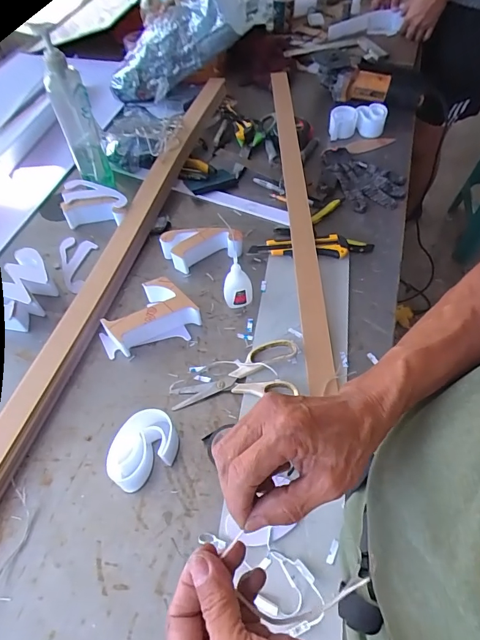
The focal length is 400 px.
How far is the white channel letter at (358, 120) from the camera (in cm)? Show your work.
Opposite edges: (329, 120), (387, 116)
Real span ≈ 13.3 cm
Span in the image = √((387 - 329)² + (120 - 116)²) = 58 px
Depth = focal length × real span / span in the image = 400 × 13.3 / 58 = 91.7 cm
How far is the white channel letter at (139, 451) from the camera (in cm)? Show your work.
Opposite edges: (107, 474), (173, 424)
Real span ≈ 10.3 cm
Span in the image = √((173 - 107)² + (474 - 424)²) = 83 px
Depth = focal length × real span / span in the image = 400 × 10.3 / 83 = 49.6 cm
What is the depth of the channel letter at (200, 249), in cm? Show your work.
Opposite edges: (162, 253), (242, 247)
Real span ≈ 14.0 cm
Span in the image = √((242 - 162)² + (253 - 247)²) = 80 px
Depth = focal length × real span / span in the image = 400 × 14.0 / 80 = 70.0 cm
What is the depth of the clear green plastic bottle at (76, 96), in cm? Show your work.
Opposite edges: (39, 24), (104, 185)
Real span ≈ 31.5 cm
Span in the image = √((104 - 39)² + (185 - 24)²) = 174 px
Depth = focal length × real span / span in the image = 400 × 31.5 / 174 = 72.4 cm
